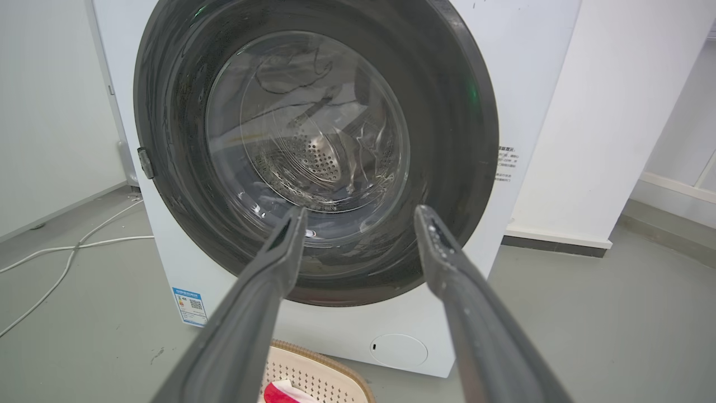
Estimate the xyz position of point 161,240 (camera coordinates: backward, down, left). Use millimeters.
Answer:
(-534, 82, 379)

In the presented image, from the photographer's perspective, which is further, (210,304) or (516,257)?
(516,257)

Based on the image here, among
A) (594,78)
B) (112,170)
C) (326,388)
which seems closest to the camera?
(326,388)

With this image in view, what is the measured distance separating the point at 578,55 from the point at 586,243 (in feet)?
2.009

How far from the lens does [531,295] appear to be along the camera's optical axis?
78.7 cm

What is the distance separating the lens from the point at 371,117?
390 millimetres

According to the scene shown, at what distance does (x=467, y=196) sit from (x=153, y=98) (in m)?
0.443

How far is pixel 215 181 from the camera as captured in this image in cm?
43.9

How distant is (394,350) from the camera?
0.566m

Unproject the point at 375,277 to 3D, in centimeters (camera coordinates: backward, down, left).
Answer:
(-42.2, 12.1, -3.1)

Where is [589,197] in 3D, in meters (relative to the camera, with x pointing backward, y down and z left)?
(-0.868, -0.006, -0.762)

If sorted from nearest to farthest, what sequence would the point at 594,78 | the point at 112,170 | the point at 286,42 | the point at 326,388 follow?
1. the point at 286,42
2. the point at 326,388
3. the point at 594,78
4. the point at 112,170

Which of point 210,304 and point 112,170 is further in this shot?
point 112,170

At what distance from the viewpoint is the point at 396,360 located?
1.900ft

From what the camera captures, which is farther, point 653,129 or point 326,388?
point 653,129

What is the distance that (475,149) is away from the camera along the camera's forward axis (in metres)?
0.311

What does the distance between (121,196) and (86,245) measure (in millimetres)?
372

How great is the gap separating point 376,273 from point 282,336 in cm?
32.3

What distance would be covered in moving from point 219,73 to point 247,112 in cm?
6.7

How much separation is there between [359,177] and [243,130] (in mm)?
199

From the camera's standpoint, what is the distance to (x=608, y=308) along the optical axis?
2.430 feet

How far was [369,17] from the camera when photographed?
0.954 ft

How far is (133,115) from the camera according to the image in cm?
42.0
